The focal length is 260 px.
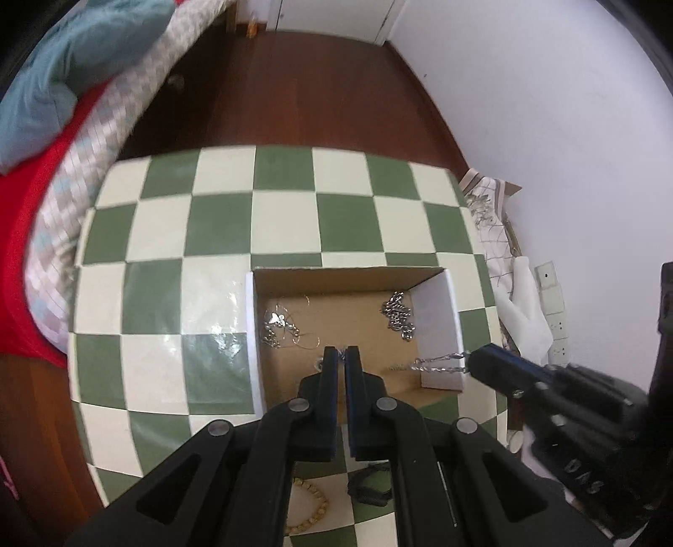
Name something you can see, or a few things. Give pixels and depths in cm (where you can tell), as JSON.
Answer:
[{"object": "open cardboard box", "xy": [438, 303], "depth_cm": 24.9}, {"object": "thin silver chain", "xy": [277, 326]}, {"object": "chunky silver chain", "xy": [398, 313]}, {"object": "wooden bead bracelet", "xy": [313, 509]}]

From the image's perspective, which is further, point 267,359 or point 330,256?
point 330,256

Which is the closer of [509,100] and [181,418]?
[181,418]

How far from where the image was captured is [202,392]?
0.697ft

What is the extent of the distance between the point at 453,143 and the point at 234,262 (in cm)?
127.0

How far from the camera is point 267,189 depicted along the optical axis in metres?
0.288

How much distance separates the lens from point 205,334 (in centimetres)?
22.9

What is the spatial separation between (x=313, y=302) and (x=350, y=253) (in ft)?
0.239

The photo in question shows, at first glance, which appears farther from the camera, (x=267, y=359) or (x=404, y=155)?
(x=404, y=155)

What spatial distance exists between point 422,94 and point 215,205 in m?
1.568

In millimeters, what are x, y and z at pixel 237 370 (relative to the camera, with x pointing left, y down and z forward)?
(98, 82, 228)

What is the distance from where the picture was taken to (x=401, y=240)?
319 mm

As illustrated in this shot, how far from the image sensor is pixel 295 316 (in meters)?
0.257

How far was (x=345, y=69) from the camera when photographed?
1.159m

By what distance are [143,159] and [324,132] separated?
86.2 cm

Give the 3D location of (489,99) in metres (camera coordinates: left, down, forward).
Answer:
(-0.669, -0.826, 0.771)

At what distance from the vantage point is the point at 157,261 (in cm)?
23.1

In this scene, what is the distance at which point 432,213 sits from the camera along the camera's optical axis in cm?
34.9
